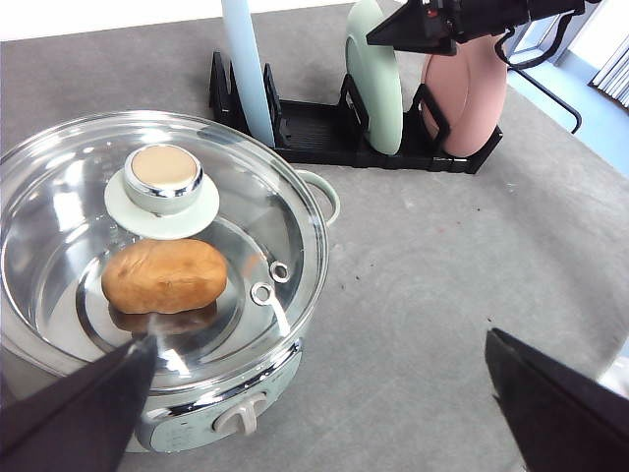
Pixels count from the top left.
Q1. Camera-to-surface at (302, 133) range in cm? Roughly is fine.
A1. Looking through the camera, the surface at (302, 133) is about 65 centimetres away.

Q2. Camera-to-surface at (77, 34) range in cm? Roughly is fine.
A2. Looking through the camera, the surface at (77, 34) is about 66 centimetres away.

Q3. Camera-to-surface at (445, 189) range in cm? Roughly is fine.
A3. Looking through the camera, the surface at (445, 189) is about 67 centimetres away.

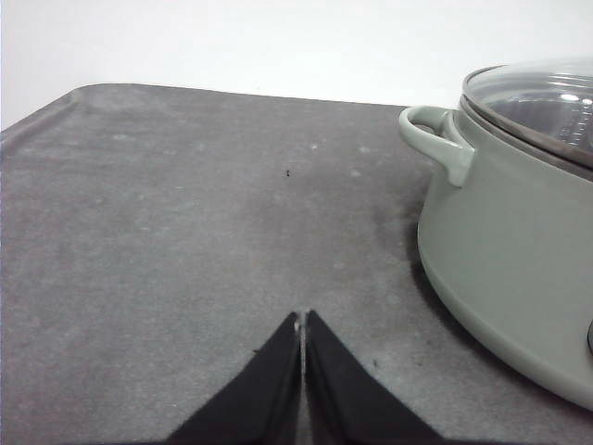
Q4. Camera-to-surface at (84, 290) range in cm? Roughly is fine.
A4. Looking through the camera, the surface at (84, 290) is about 30 centimetres away.

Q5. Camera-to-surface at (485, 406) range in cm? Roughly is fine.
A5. Looking through the camera, the surface at (485, 406) is about 24 centimetres away.

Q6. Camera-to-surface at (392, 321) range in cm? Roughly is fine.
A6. Looking through the camera, the surface at (392, 321) is about 29 centimetres away.

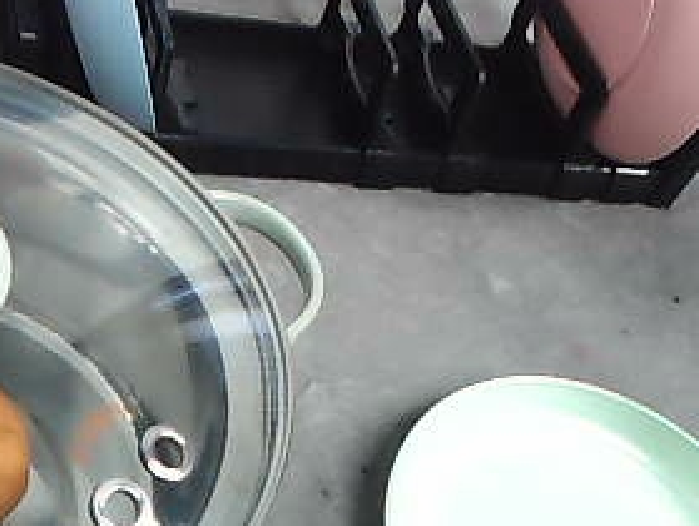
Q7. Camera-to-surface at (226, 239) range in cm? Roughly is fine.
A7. Looking through the camera, the surface at (226, 239) is about 39 centimetres away.

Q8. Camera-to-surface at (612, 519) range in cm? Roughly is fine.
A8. Looking through the camera, the surface at (612, 519) is about 54 centimetres away.

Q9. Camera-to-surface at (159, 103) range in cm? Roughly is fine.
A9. Looking through the camera, the surface at (159, 103) is about 60 centimetres away.

